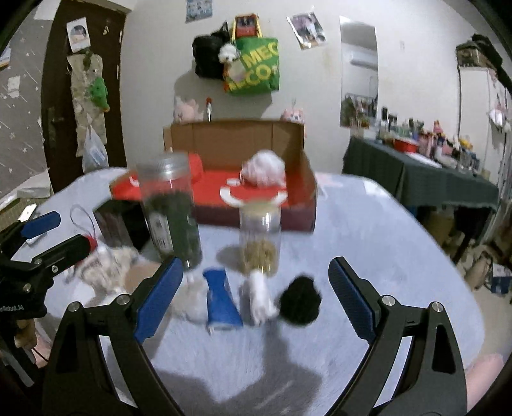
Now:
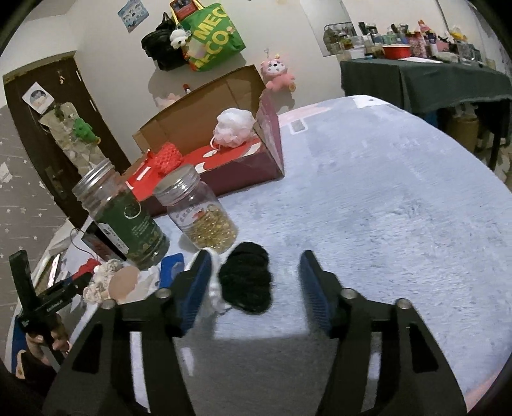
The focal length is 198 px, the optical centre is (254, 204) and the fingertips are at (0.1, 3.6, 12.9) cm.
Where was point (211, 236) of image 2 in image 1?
[263, 263]
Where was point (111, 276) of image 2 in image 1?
[129, 266]
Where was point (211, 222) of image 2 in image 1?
[265, 252]
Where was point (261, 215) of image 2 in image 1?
[298, 257]
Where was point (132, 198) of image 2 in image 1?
[190, 201]
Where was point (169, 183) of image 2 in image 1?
[254, 210]
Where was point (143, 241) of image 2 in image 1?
[190, 245]
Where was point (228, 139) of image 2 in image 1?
[260, 178]
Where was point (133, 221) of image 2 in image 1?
[191, 225]
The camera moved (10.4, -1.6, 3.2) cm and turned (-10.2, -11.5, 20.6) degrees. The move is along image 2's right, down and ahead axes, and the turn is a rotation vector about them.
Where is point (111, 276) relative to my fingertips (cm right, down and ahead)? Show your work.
Match in image 1: (129, 266)
Lens distortion: too large to triangulate
Depth by eye ≈ 19.4 cm
Right of the camera ≈ -18.4 cm
Down from the camera ≈ 9.2 cm
From the fingertips = (right, down, depth) − fingertips = (-18.4, 9.2, 19.4) − (0.1, 3.6, 12.9) = (-18.5, 5.6, 6.5) cm
If I closed now, would that point be between the fingertips? no
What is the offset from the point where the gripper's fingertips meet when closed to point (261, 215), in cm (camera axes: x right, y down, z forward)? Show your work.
Match in image 1: (298, 257)
Lens distortion: small
Without the rotation = (298, 257) rotated by (10.2, 11.5, -20.6) degrees = (351, 197)
Parallax in x = 351 − 261 = 90 px
Pixels from centre = 351 − 254 = 97 px
Depth = (focal length × move right − pixels from centre × move ahead) / parallax = (198 × 10.4 − 97 × 3.2) / 90 = (2059.2 − 310.4) / 90 = 1748.8 / 90 = 19.4 cm
Right of the camera = (x − centre x) × depth / focal length = (261 − 254) × 19.4 / 198 = 0.7 cm
Down from the camera = (y − centre y) × depth / focal length = (215 − 204) × 19.4 / 198 = 1.1 cm
From the fingertips = (right, down, depth) − fingertips = (0.7, 1.1, 19.4) − (0.1, 3.6, 12.9) = (0.6, -2.5, 6.5) cm
If I closed now, would that point be between the fingertips? no
